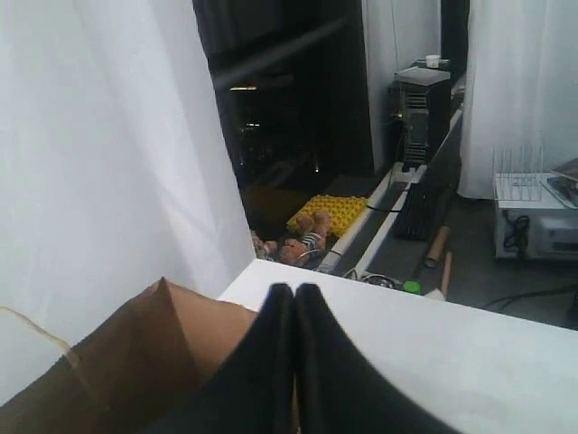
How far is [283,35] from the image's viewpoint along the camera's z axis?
195.0 centimetres

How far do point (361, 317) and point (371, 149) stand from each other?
165.9 centimetres

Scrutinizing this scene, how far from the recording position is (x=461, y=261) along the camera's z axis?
1.661 m

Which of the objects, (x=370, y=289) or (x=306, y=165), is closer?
(x=370, y=289)

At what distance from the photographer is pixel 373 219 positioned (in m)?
1.978

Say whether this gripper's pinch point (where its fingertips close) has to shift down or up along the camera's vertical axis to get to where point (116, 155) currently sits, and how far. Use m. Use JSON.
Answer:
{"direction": "up", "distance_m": 0.084}

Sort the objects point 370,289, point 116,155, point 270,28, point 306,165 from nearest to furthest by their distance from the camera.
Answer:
point 116,155 → point 370,289 → point 270,28 → point 306,165

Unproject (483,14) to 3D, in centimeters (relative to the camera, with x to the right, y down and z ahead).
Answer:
(72.7, -67.5, 166.7)

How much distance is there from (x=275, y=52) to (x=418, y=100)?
0.775 metres

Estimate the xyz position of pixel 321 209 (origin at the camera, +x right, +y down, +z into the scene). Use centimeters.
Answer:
(15.5, 5.6, 200.7)

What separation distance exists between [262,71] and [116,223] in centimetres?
136.9

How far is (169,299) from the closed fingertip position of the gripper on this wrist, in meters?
0.186

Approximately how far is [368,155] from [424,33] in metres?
0.800

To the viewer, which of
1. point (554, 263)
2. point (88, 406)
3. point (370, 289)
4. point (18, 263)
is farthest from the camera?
point (554, 263)

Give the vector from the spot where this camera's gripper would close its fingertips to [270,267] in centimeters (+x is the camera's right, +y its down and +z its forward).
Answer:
(-3.1, 8.6, 62.8)

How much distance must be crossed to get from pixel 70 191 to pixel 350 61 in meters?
1.709

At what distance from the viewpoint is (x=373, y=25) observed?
6.515ft

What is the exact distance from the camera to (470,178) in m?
1.944

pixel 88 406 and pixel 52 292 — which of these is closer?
pixel 88 406

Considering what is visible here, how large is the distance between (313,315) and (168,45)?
1.909ft

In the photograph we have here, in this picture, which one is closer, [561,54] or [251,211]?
[561,54]

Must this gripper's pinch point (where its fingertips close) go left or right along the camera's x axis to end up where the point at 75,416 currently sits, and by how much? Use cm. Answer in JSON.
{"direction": "left", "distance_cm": 11.1}

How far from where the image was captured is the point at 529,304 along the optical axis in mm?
1418

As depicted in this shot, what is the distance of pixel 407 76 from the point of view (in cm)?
219.5

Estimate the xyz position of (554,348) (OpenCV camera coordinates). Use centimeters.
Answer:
(30.1, 17.1, 50.8)

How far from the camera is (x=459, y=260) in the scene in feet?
5.474

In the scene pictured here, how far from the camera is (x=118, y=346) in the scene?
257 mm
